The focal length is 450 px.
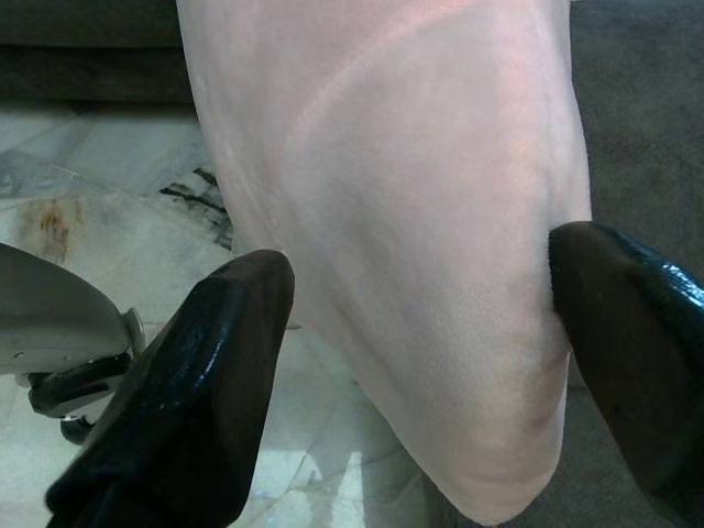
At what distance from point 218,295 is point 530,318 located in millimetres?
59

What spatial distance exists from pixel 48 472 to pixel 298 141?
70.7 cm

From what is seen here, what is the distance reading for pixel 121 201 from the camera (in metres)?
0.804

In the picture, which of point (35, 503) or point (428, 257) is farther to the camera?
point (35, 503)

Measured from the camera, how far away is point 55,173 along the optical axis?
820 mm

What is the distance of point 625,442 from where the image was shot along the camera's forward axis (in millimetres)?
73

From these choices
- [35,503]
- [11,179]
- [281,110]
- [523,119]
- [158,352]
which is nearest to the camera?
[158,352]

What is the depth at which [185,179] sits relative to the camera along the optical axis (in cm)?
82.3

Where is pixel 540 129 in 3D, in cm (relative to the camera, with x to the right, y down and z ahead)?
(3.9, -2.6, 8.9)

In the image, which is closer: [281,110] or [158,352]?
[158,352]

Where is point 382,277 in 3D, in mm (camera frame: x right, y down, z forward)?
(7, 5, 101)

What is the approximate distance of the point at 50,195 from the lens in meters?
0.800

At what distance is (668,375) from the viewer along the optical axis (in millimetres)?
61

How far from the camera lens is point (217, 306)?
6.7 cm

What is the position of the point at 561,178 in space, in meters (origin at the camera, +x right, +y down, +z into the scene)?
(0.045, -0.017, 0.093)

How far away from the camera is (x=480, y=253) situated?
0.085m

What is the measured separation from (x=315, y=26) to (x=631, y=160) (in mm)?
200

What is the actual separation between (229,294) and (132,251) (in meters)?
0.779

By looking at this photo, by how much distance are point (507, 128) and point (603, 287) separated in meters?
0.035

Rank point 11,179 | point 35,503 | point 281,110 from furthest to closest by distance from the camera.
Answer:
point 11,179 > point 35,503 > point 281,110

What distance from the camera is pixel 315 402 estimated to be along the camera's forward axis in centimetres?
61.7

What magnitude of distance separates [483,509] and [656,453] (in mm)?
61
